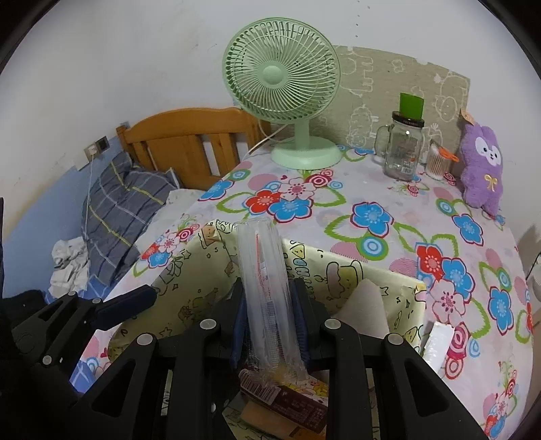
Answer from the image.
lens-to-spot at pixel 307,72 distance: 26.1 cm
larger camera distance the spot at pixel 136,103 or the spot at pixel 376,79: The spot at pixel 136,103
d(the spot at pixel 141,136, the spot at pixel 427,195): 117.6 cm
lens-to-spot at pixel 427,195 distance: 33.8 cm
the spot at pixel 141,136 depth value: 84.0 cm
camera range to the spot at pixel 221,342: 7.2 cm
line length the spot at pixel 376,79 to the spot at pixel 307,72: 25.2 cm
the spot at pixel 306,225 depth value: 31.7 cm
